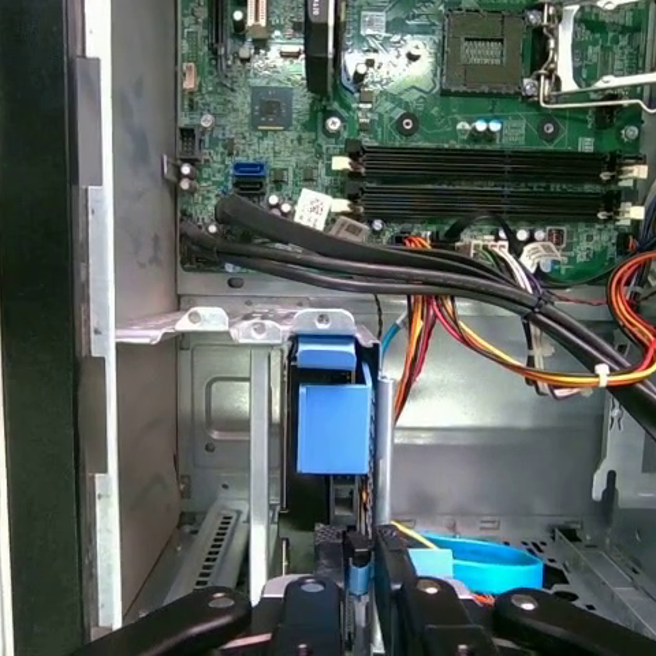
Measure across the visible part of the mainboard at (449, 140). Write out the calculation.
Actual span: about 24.2 cm
Edge pixels: (179, 140), (640, 140)
Span in the image = 640 - 179 = 461 px
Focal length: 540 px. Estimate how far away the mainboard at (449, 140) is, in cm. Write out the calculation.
Depth = focal length * actual span / span in the image = 540 * 24.2 / 461 = 28.3 cm
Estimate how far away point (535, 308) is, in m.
0.23
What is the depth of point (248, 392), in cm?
30.8
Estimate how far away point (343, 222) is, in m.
0.23
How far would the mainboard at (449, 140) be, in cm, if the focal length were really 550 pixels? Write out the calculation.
Depth = focal length * actual span / span in the image = 550 * 24.2 / 461 = 28.9 cm
